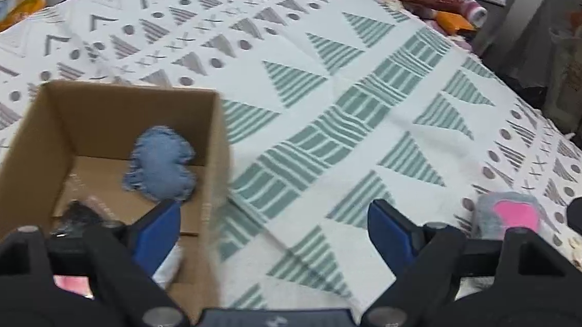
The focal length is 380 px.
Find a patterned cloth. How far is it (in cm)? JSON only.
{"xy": [350, 104], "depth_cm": 42.3}
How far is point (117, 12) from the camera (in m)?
0.487
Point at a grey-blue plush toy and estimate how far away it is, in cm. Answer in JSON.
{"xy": [161, 153], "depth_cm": 28.8}
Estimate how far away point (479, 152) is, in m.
0.391
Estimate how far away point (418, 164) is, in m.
0.373
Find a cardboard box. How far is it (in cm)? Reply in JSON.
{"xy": [78, 130], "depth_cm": 30.3}
